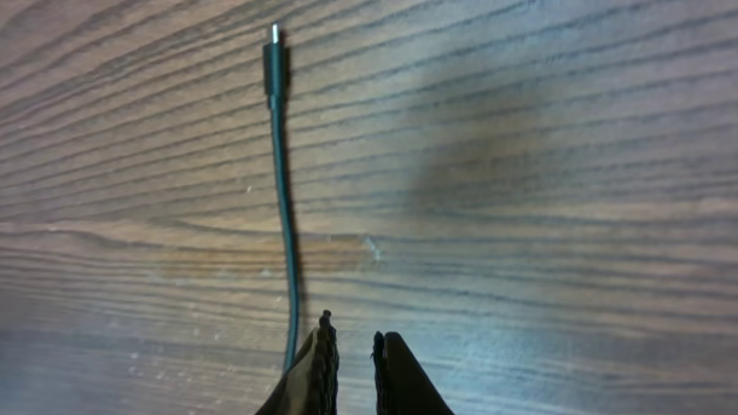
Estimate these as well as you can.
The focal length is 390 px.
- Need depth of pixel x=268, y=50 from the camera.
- Around 16.1cm
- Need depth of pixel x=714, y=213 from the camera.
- Around 14.0cm
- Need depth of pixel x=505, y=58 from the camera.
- Around 14.5cm
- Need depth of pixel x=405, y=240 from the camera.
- Around 17.2cm
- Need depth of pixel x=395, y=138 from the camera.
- Around 16.3cm
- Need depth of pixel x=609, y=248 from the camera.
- Around 15.2cm
